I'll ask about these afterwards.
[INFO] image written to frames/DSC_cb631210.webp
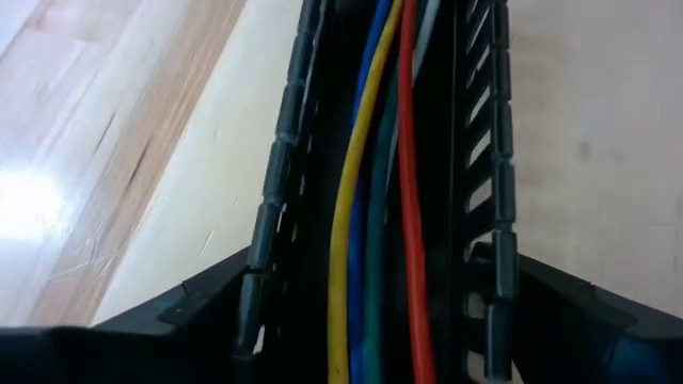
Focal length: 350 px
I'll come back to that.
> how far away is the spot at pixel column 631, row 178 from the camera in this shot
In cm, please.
About 10.9cm.
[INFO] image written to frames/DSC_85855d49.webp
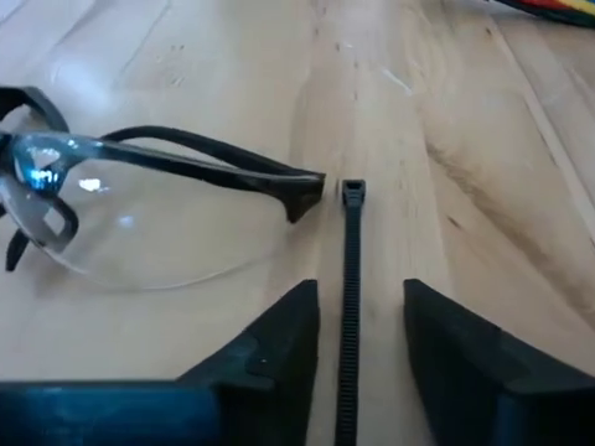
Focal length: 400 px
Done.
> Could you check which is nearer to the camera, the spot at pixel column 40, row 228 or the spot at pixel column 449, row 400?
The spot at pixel column 449, row 400.
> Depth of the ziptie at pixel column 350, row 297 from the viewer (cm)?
About 11.2cm.
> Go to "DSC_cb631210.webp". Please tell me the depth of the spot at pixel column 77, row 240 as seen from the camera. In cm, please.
About 11.4cm.
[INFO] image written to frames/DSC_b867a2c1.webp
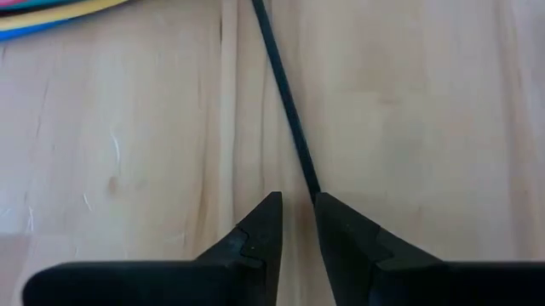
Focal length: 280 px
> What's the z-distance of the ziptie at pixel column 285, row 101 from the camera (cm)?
About 11.9cm.
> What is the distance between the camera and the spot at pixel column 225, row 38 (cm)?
About 12.4cm.
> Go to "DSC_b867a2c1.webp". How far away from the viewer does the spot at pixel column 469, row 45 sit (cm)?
About 12.9cm.
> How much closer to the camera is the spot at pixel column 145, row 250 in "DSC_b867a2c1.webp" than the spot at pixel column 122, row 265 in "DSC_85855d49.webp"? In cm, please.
2.2cm.
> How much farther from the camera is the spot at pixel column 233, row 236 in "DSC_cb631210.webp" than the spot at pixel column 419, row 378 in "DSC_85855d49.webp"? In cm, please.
2.4cm.
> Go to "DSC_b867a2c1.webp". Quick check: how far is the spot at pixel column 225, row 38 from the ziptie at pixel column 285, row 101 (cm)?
About 4.0cm.
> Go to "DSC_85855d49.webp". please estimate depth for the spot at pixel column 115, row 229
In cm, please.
About 13.8cm.
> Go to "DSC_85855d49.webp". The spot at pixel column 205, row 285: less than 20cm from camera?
Yes.
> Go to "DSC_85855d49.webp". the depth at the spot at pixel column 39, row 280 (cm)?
About 12.8cm.
